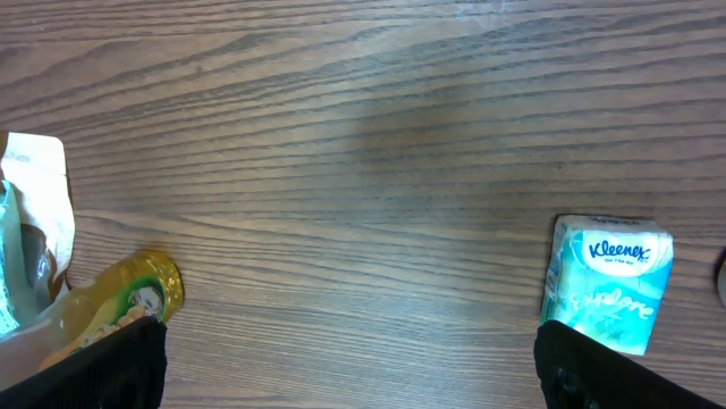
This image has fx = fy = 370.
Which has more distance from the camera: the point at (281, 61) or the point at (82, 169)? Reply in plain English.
The point at (82, 169) is more distant.
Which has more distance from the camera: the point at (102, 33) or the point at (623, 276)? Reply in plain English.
The point at (102, 33) is more distant.
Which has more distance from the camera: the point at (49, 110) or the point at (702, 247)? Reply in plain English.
The point at (49, 110) is more distant.
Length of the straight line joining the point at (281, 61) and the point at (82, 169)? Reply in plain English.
~18.1 cm
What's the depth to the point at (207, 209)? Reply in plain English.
26.4 cm.
